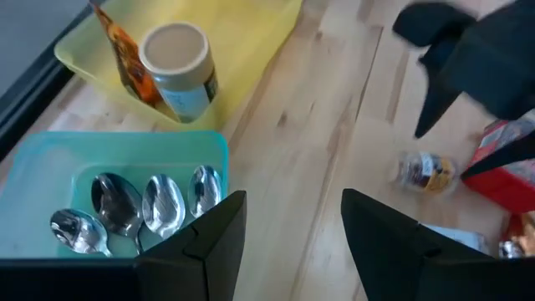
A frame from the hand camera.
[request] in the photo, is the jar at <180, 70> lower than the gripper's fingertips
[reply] no
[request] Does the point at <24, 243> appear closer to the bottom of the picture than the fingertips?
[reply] yes
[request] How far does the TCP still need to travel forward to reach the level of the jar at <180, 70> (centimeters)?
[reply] 13.1
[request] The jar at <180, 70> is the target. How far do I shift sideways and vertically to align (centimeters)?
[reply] left by 8.3; up by 4.4
